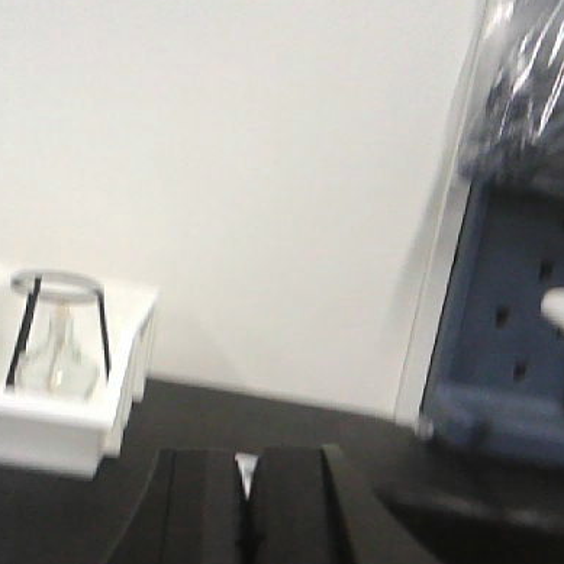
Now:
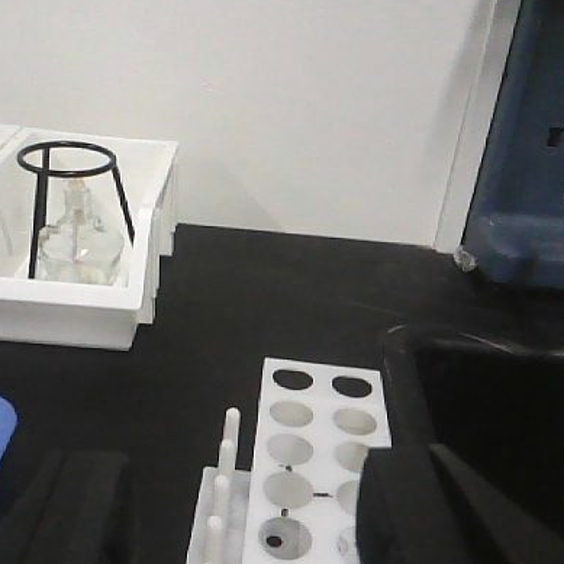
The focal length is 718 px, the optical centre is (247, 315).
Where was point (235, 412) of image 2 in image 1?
hidden
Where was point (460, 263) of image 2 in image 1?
[419, 430]
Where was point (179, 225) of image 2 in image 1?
[149, 379]
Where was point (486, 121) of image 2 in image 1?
[440, 299]
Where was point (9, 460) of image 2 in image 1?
out of view
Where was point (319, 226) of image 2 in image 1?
[285, 388]
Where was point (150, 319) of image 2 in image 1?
[116, 451]
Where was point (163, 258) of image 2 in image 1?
[133, 402]
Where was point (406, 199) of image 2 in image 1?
[368, 367]
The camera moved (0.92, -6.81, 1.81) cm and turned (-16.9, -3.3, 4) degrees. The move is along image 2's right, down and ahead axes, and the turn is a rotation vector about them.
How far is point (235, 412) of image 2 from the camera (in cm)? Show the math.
Same point in image 1: hidden, so can't triangulate
Estimated depth: about 41.7 cm
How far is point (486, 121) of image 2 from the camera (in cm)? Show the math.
Same point in image 1: (440, 299)
Lens distortion: small
With the camera's turn undone = (440, 299) rotated by (16.9, 3.3, -4) degrees = (488, 61)
Shift in y = 61 - 121 = -60 px
Pixels from centre = 61 - 315 = -254 px
Depth = (focal length * move down - pixels from centre * move ahead) / shift = (718 * (-6.81) - (-254) * 1.81) / (-60) = (-4889.58 - (-459.74)) / (-60) = -4429.84 / (-60) = 73.8 cm
